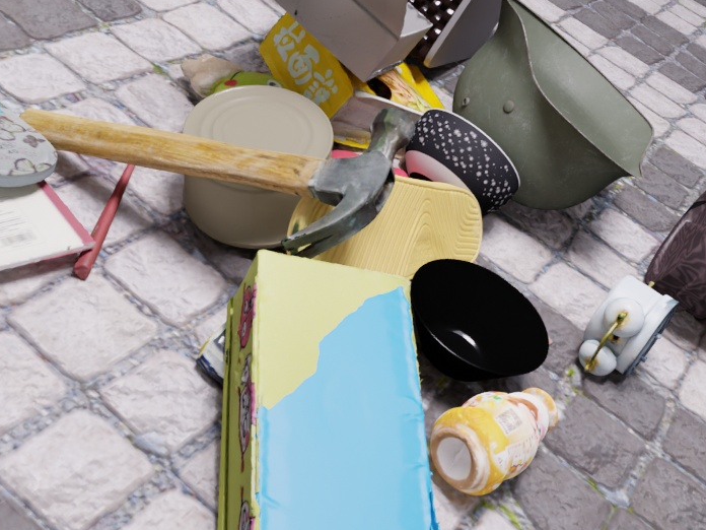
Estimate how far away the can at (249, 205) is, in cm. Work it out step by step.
Endpoints: (257, 86), (257, 249)
Actual size ~ 13.8 cm
Size in pixels = 249 - 86 = 163 px
Focal length ~ 930 px
Depth = focal length * actual size / size in pixels = 930 * 13.8 / 163 = 78.7 cm
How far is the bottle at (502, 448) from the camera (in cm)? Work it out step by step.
Endpoints: (433, 424), (555, 424)
Actual size ~ 8.9 cm
Size in pixels = 555 - 433 = 122 px
Depth = focal length * actual size / size in pixels = 930 * 8.9 / 122 = 67.8 cm
